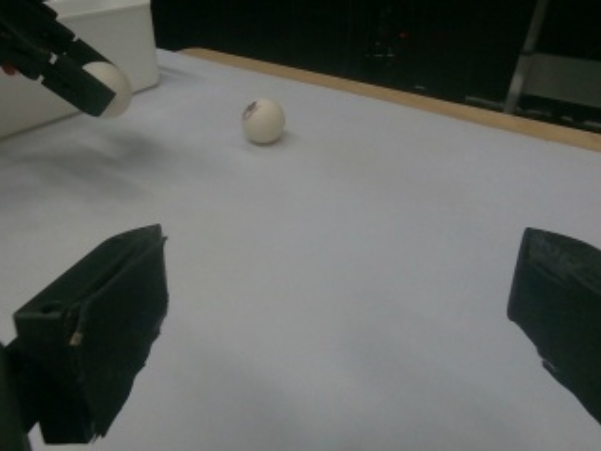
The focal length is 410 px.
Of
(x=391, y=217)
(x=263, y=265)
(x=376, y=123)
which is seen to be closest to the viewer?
(x=263, y=265)

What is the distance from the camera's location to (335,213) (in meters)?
0.291

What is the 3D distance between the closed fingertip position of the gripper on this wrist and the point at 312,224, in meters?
0.168

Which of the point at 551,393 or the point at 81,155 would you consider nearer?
the point at 551,393

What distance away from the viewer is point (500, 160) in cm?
35.2

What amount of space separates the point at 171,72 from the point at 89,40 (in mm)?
147

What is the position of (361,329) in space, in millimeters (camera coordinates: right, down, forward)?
(31, 53, 209)

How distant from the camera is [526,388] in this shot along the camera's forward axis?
0.183m

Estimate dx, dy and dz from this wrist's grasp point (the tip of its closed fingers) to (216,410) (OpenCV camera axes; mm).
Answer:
(-44, 73, 63)

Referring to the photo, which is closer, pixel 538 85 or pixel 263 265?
pixel 263 265

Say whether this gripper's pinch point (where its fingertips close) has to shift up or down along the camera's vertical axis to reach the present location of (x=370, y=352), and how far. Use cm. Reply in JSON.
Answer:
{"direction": "down", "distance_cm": 5.5}

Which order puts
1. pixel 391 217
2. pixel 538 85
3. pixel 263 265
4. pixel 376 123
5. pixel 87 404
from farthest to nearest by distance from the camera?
pixel 538 85 > pixel 376 123 > pixel 391 217 > pixel 263 265 > pixel 87 404

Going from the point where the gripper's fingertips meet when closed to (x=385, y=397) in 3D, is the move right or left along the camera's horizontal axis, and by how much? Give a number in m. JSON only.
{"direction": "right", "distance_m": 0.030}

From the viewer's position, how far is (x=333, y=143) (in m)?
0.377

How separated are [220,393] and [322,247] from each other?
0.367 feet

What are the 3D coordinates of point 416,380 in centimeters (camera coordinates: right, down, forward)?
(5.3, 7.1, 18.6)

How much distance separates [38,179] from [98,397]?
12.88 inches

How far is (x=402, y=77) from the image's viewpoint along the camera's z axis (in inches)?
76.83

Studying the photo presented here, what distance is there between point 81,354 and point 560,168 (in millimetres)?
382

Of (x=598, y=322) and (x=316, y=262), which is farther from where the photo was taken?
(x=316, y=262)

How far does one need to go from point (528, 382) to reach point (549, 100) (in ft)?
5.687

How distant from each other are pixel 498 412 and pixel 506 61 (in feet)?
6.034

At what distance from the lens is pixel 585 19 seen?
58.99 inches

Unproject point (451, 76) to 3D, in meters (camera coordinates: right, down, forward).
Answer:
(0.675, -0.667, 1.823)

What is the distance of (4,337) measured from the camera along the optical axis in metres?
0.204

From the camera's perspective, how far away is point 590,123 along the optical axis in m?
1.689

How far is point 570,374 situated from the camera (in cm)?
7.7
